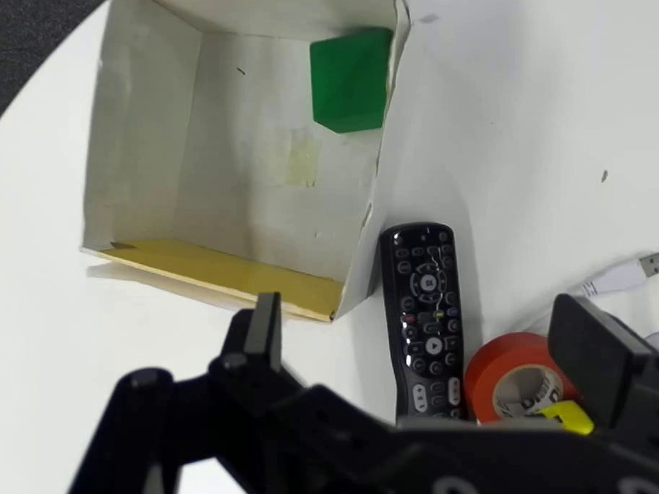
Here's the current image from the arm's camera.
From where this photo was taken, how far away is the black remote control at (x=428, y=301)?
around 31.5 centimetres

Camera-to-white USB plug at (x=616, y=275) range?
around 31.3 centimetres

From where the camera stands, is the spot at pixel (x=289, y=90) or the green block at (x=352, y=79) closer?
the green block at (x=352, y=79)

